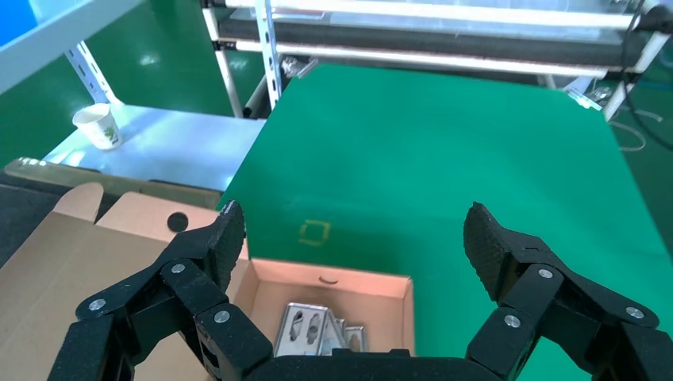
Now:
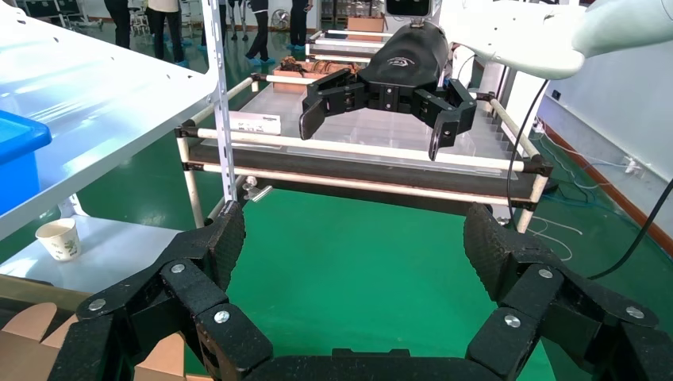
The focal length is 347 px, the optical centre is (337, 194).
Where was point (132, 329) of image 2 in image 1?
on the gripper
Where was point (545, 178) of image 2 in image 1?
[665, 38]
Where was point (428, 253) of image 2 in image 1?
[511, 131]
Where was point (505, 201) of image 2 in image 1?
[599, 72]
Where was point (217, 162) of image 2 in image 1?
[252, 36]
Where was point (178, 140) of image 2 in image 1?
[205, 12]
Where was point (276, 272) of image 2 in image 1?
[334, 153]
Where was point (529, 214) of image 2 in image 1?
[627, 88]
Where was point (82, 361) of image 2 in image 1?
on the gripper
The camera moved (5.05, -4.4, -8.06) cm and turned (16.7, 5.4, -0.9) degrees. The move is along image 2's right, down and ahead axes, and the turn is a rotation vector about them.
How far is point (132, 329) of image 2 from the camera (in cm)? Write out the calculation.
Match in image 1: it moves with the camera, so can't triangulate
Depth ~ 9.7 cm
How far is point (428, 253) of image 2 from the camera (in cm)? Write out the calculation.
Match in image 1: (511, 131)
Lens distortion: small
Without the rotation = (511, 131) rotated by (-16.7, -5.4, 0.9) degrees = (471, 236)
Parallax in x = 471 - 428 = 43 px
Pixels from centre = 471 - 337 = 134 px
Depth = (focal length * move right - pixels from centre * move ahead) / parallax = (347 * 5.05 - 134 * (-8.06)) / 43 = (1752.35 - (-1080.04)) / 43 = 2832.39 / 43 = 65.9 cm
